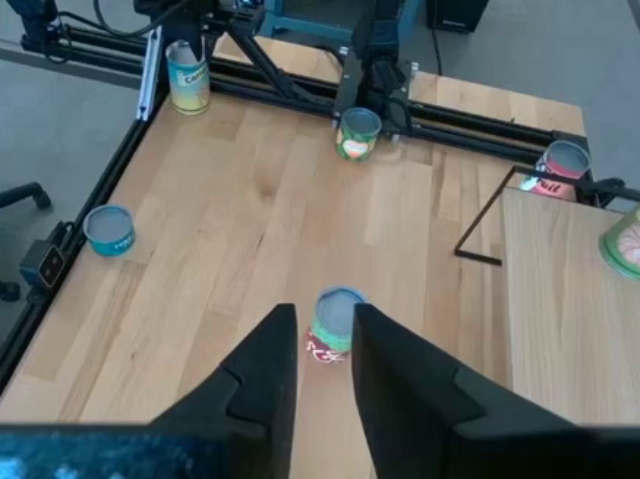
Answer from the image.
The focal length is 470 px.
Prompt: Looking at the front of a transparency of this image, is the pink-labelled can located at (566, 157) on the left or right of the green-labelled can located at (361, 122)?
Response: right

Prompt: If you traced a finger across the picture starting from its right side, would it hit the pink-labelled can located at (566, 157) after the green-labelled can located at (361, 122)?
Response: no

